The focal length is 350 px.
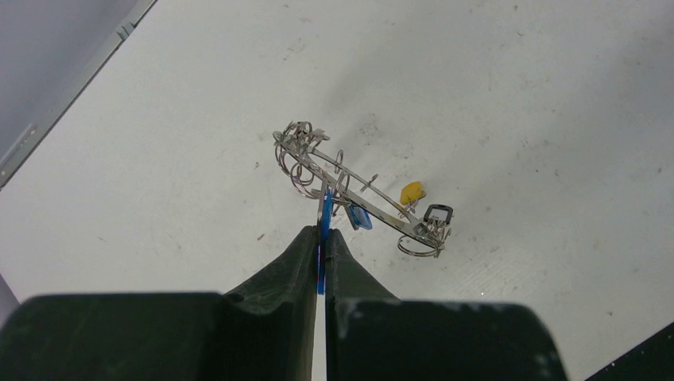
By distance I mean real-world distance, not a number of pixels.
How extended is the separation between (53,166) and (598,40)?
0.75 metres

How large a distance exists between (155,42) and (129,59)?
0.164 feet

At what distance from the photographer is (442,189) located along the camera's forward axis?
1.272 feet

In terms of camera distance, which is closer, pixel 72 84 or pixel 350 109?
pixel 350 109

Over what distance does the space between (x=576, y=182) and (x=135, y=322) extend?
42.1cm

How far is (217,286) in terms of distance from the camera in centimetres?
45.9

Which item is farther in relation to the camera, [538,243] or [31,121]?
[31,121]

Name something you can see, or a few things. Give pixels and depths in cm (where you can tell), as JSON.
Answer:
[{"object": "keyring", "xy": [358, 190]}, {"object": "yellow-headed key", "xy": [411, 191], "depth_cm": 39.5}]

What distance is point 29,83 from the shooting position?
19.92 inches

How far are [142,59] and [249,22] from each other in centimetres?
17.3

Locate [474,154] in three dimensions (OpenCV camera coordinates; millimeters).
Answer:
(154, -45, 379)

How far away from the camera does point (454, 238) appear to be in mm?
384

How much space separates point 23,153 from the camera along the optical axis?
1.837ft

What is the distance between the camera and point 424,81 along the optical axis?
39.4 cm

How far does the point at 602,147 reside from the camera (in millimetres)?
348

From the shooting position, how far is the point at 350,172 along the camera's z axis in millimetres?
404

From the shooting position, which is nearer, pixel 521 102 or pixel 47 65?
pixel 521 102

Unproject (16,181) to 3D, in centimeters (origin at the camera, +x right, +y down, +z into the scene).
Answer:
(-51.9, -2.2, 55.3)
